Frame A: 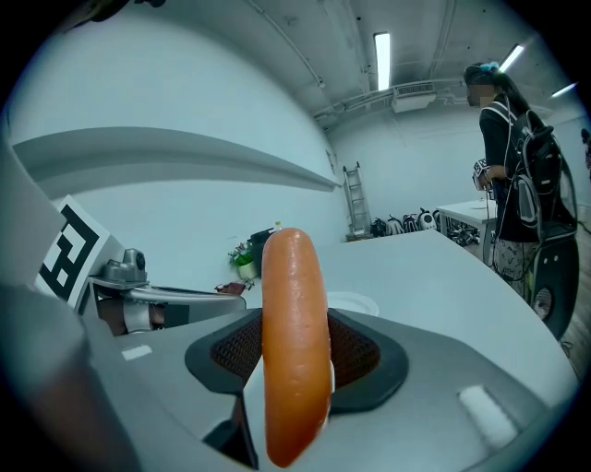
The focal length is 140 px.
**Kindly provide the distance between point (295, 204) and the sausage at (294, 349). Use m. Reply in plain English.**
The actual distance between point (295, 204) and the sausage at (294, 349) is close to 1.37 m.

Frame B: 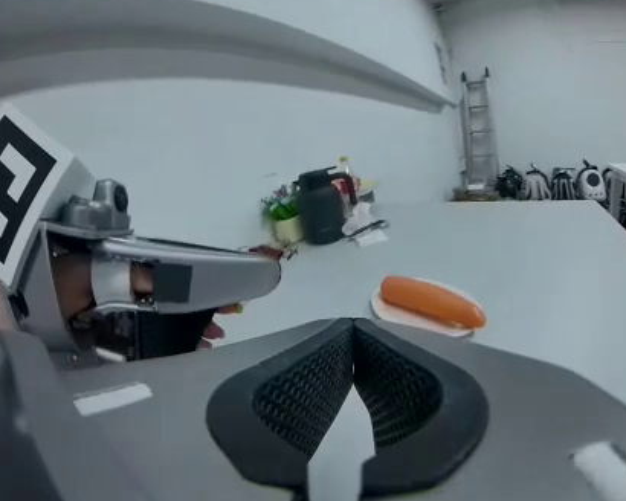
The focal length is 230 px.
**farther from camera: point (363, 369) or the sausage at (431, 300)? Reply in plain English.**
Comparing point (363, 369) with the sausage at (431, 300), the object at greater depth is the sausage at (431, 300).

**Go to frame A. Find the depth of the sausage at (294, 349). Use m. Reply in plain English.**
The sausage at (294, 349) lies at roughly 0.07 m from the camera.

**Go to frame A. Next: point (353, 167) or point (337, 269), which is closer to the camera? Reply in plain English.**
Point (353, 167) and point (337, 269) differ in depth, and the closer of them is point (337, 269).

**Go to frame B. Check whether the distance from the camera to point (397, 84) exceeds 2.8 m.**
nope

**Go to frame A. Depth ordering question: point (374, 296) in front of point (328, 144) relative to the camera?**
yep

